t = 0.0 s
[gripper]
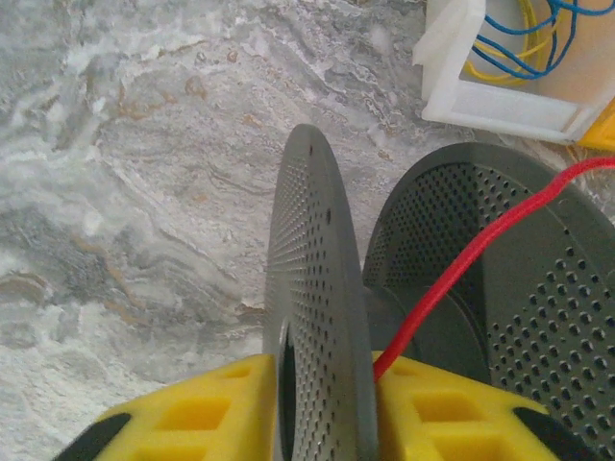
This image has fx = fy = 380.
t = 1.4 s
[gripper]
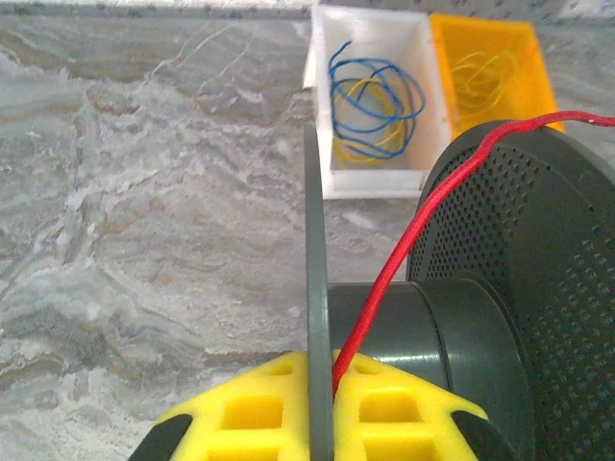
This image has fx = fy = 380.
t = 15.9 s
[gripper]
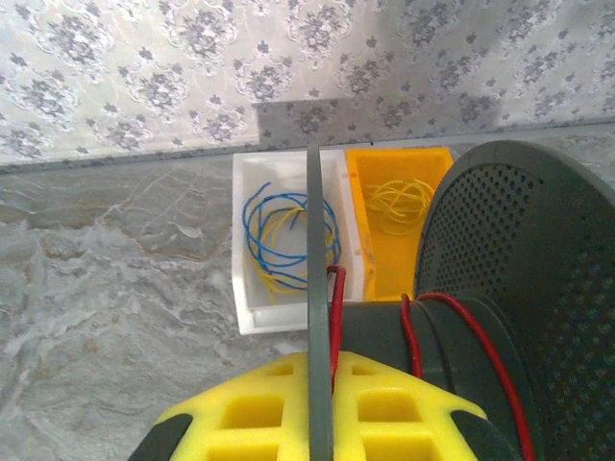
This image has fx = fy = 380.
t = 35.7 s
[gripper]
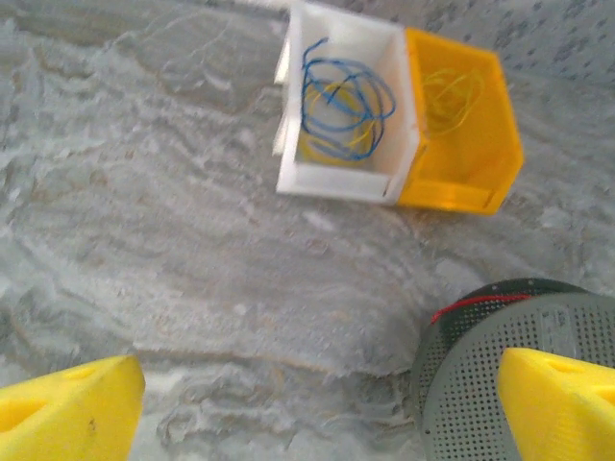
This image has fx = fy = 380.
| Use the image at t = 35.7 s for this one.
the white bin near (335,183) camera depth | 0.35 metres |
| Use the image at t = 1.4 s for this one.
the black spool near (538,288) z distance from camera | 0.10 metres |
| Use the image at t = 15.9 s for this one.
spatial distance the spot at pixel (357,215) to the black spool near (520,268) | 0.27 metres |
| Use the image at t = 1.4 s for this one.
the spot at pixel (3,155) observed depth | 0.35 metres |
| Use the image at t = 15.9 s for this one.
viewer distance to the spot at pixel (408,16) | 0.38 metres |
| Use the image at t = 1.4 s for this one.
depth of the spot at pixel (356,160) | 0.39 metres |
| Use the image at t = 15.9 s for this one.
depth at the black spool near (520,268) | 0.11 metres |
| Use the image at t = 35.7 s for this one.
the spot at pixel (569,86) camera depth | 0.58 metres |
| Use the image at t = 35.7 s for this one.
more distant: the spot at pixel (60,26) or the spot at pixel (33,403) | the spot at pixel (60,26) |
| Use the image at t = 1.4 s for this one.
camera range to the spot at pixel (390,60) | 0.42 metres |
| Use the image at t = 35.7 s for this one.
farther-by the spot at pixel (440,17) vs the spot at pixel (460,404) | 0.23 metres |
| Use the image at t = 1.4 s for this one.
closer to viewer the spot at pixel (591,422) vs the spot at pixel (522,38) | the spot at pixel (591,422) |
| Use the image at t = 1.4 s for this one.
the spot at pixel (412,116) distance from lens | 0.36 metres |
